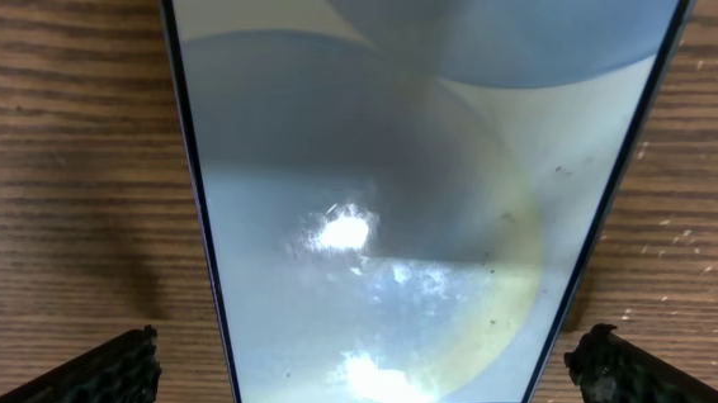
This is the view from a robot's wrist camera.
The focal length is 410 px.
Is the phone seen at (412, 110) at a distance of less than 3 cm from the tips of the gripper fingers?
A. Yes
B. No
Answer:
B
